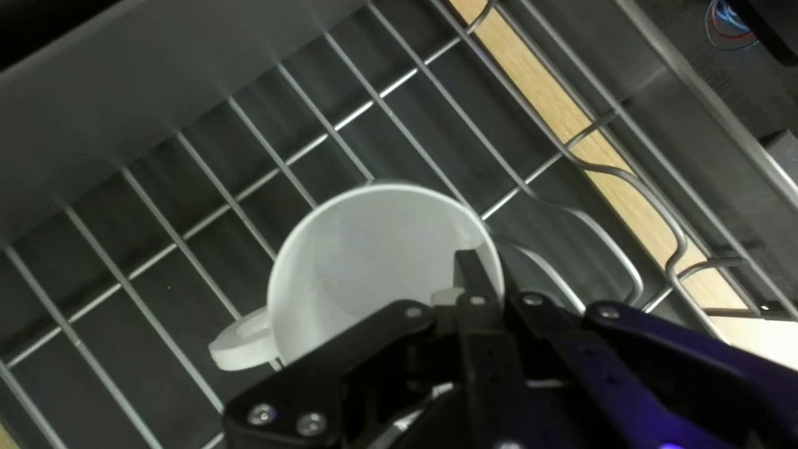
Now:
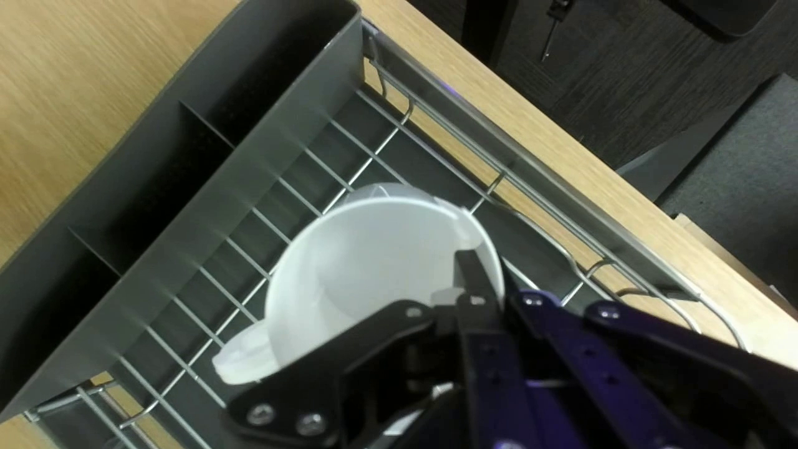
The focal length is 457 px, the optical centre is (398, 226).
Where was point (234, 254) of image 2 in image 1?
[183, 162]
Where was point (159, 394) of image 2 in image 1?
[6, 363]
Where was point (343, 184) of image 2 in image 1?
[371, 95]
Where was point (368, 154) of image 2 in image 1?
[414, 63]
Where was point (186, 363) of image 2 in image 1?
[65, 318]
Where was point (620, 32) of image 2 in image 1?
hidden
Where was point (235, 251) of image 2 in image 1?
[186, 157]
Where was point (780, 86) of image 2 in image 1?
[783, 139]
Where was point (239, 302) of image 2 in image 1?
[177, 236]
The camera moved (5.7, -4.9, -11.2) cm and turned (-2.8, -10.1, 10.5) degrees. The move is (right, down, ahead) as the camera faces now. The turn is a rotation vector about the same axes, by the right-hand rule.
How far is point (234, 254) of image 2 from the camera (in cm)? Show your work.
Same point in image 1: (183, 162)
Lens distortion: small
With the camera's turn undone = (183, 162) rotated by (2.8, 10.1, -10.5) degrees = (264, 175)
Parallax in y = 175 - 254 = -79 px
Pixels from centre = 175 - 226 = -51 px
Depth = (focal length * move down - pixels from centre * move ahead) / parallax = (457 * (-4.9) - (-51) * (-11.2)) / (-79) = (-2239.3 - 571.2) / (-79) = -2810.5 / (-79) = 35.6 cm
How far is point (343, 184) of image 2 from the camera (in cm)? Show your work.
Same point in image 1: (371, 95)
Lens distortion: small
With the camera's turn undone = (371, 95) rotated by (2.8, 10.1, -10.5) degrees = (426, 70)
Parallax in y = 70 - 184 = -114 px
Pixels from centre = 70 - 226 = -156 px
Depth = (focal length * move down - pixels from centre * move ahead) / parallax = (457 * (-4.9) - (-156) * (-11.2)) / (-114) = (-2239.3 - 1747.2) / (-114) = -3986.5 / (-114) = 35.0 cm
